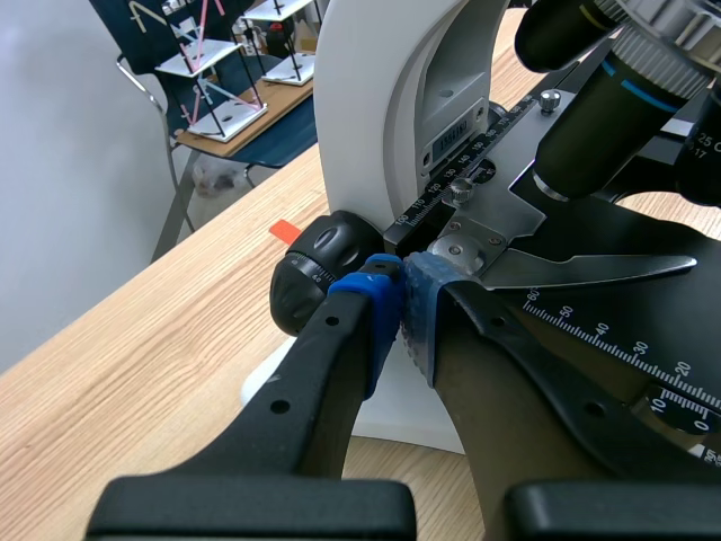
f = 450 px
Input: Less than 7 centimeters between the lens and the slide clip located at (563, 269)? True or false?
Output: false
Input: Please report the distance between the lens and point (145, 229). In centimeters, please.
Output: About 134.3 centimeters from the camera.
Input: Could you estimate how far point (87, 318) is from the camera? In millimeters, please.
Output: It's about 399 millimeters away.
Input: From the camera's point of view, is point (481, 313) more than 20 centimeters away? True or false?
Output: false
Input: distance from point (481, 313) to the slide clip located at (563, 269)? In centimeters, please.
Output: approx 4.9 centimeters
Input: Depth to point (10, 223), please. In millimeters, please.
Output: I'd say 1023 millimeters.
